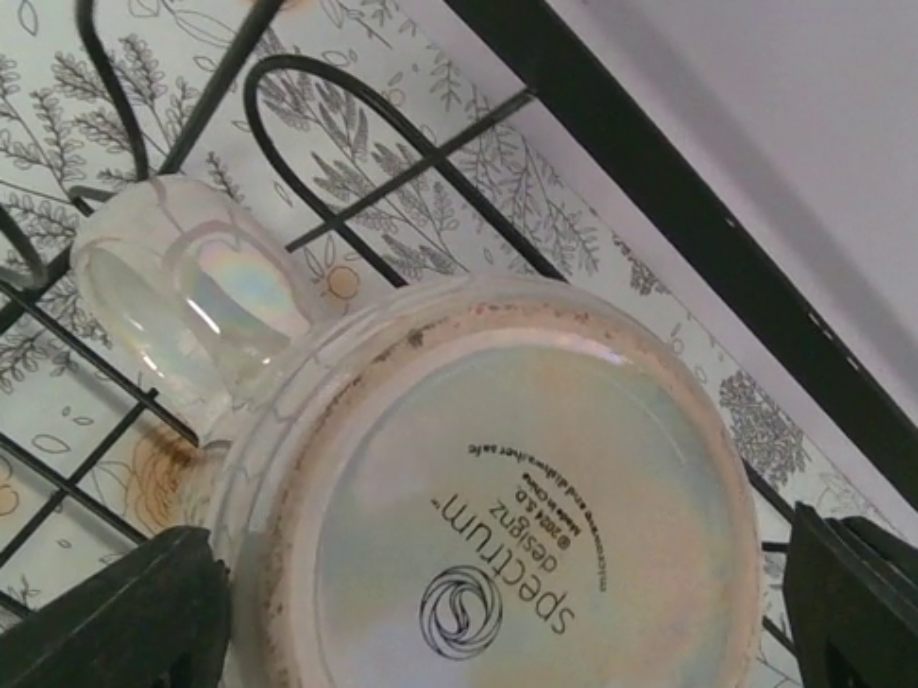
The Euclidean distance from the gripper fingertips to the upside-down floral ceramic mug at (497, 518) is 2 cm.
